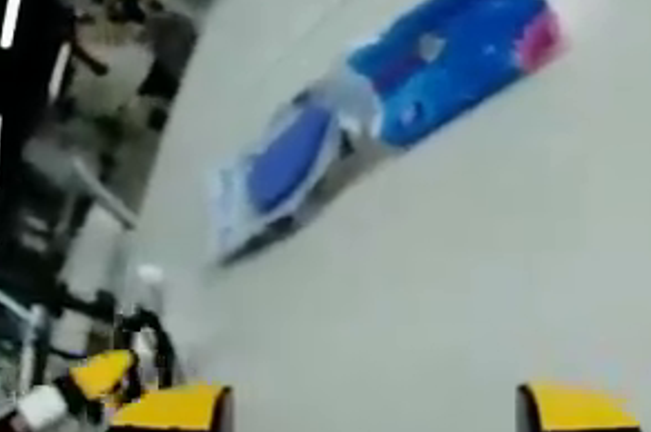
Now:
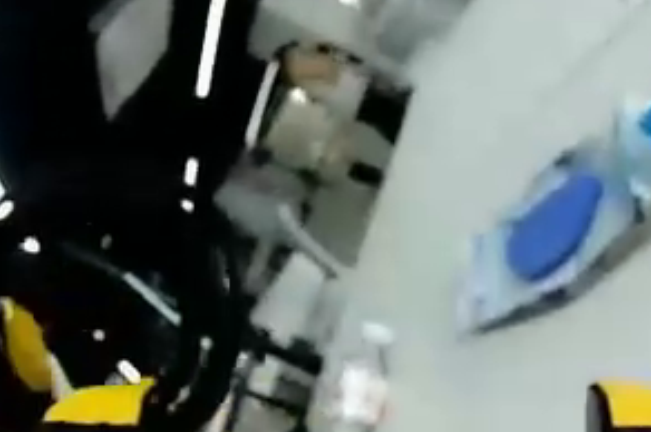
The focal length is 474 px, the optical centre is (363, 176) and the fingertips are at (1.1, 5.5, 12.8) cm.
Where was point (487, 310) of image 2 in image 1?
[229, 242]
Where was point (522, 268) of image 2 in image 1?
[258, 200]
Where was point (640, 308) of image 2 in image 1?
[352, 233]
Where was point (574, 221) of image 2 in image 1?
[301, 154]
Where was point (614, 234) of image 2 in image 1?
[327, 165]
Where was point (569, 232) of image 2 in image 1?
[297, 164]
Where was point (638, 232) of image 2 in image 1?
[350, 162]
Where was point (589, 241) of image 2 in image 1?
[312, 172]
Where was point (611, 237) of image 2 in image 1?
[326, 167]
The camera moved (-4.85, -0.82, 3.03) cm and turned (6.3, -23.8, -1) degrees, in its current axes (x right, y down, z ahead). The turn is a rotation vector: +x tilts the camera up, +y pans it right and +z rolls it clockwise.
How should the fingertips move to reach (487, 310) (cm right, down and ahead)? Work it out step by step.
In image 1: (229, 242)
Lens distortion: too large to triangulate
Depth by eye ≈ 36.9 cm
Right of the camera ≈ 10.1 cm
Down from the camera ≈ 11.0 cm
From the fingertips = (right, down, depth) - fingertips = (10.1, 11.0, 36.9) - (1.1, 5.5, 12.8) = (9.0, 5.5, 24.1) cm
Between the fingers? no
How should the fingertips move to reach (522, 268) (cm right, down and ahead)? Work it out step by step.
In image 1: (258, 200)
Lens distortion: too large to triangulate
Depth by eye ≈ 34.4 cm
Right of the camera ≈ 12.2 cm
Down from the camera ≈ 7.0 cm
From the fingertips = (right, down, depth) - fingertips = (12.2, 7.0, 34.4) - (1.1, 5.5, 12.8) = (11.1, 1.5, 21.6) cm
Between the fingers? no
